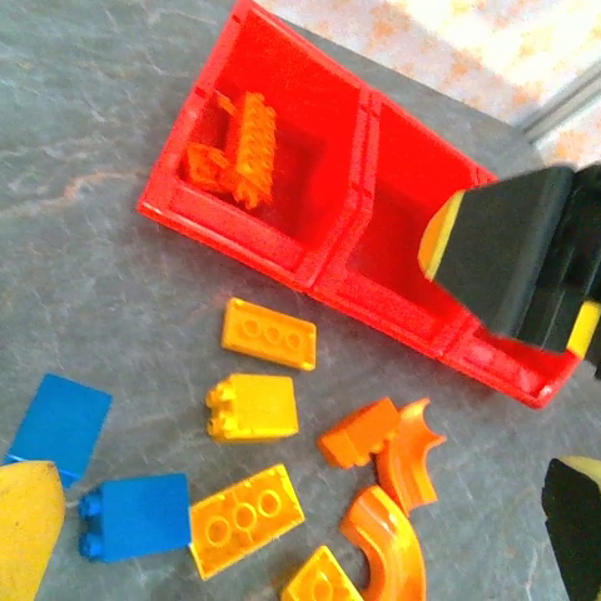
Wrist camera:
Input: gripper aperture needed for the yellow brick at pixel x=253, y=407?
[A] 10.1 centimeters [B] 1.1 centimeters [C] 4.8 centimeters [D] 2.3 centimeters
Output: [C]
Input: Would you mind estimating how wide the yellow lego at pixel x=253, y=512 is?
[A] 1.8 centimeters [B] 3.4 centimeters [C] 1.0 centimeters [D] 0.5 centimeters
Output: [B]
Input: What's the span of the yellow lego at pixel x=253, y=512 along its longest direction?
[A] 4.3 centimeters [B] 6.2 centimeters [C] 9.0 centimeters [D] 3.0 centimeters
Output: [B]
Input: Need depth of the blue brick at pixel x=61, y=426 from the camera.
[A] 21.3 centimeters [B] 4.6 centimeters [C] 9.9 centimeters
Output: [A]
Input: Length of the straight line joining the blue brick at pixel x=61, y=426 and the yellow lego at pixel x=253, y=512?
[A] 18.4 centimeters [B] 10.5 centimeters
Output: [B]
